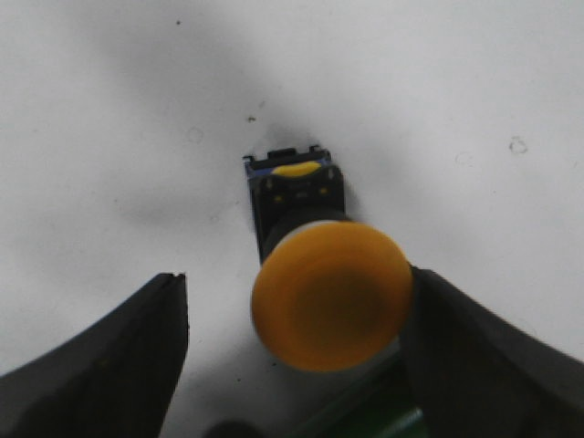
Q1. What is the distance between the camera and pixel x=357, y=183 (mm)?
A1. approx. 178 mm

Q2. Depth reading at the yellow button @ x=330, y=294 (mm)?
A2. approx. 100 mm

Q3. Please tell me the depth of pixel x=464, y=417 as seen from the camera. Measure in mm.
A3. approx. 89 mm

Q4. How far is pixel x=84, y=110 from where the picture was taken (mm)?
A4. approx. 150 mm

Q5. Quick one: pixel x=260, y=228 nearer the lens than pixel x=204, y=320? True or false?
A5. true

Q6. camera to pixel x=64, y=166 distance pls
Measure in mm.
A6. approx. 155 mm

